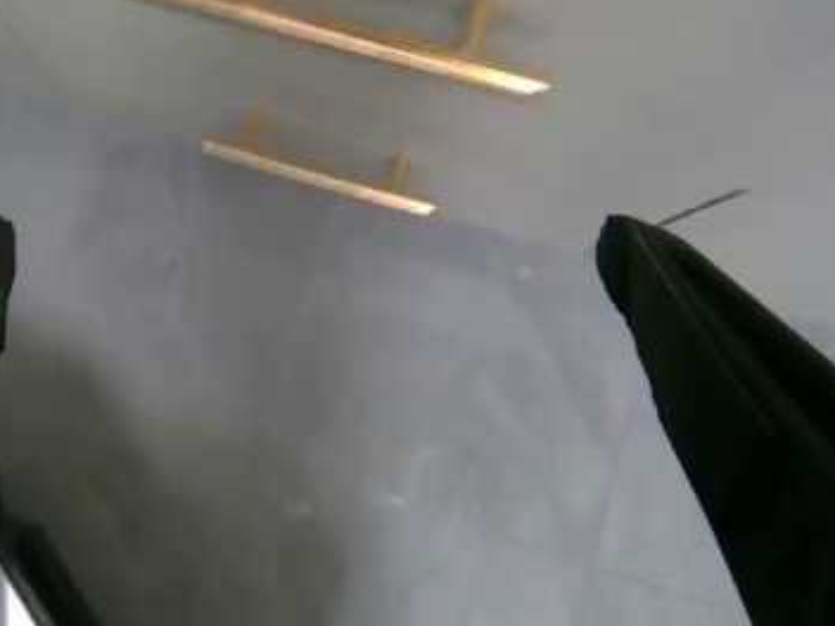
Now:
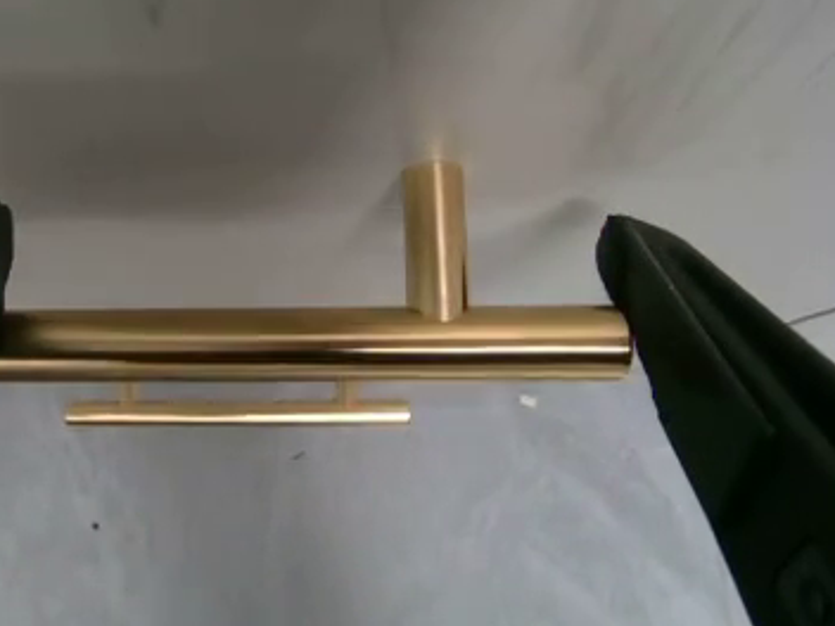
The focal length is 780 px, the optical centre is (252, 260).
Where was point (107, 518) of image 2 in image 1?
[181, 263]
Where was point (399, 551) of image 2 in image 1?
[390, 349]
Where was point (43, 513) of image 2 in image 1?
[136, 245]
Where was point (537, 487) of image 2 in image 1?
[508, 336]
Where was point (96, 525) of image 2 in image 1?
[171, 265]
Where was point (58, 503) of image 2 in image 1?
[149, 242]
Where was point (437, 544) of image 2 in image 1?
[419, 353]
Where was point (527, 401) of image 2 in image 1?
[522, 273]
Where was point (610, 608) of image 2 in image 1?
[531, 435]
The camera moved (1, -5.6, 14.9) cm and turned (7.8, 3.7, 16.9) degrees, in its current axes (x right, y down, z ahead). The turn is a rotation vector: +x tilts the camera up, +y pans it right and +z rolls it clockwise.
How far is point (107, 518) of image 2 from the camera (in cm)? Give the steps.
Same point in image 1: (181, 263)
Lens distortion: small
Without the rotation = (181, 263) rotated by (-7.8, -3.7, -16.9) degrees = (149, 397)
Shift in y = 397 - 518 = -121 px
Pixels from centre = 397 - 260 = 137 px
Depth = (focal length * move down - pixels from centre * move ahead) / shift = (780 * (-5.6) - 137 * 14.9) / (-121) = (-4368 - 2041.3) / (-121) = -6409.3 / (-121) = 53.0 cm
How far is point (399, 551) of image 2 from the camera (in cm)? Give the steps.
Same point in image 1: (390, 349)
Lens distortion: small
Without the rotation = (390, 349) rotated by (-7.8, -3.7, -16.9) degrees = (377, 418)
Shift in y = 418 - 551 = -133 px
Pixels from centre = 418 - 260 = 158 px
Depth = (focal length * move down - pixels from centre * move ahead) / shift = (780 * (-5.6) - 158 * 14.9) / (-133) = (-4368 - 2354.2) / (-133) = -6722.2 / (-133) = 50.5 cm
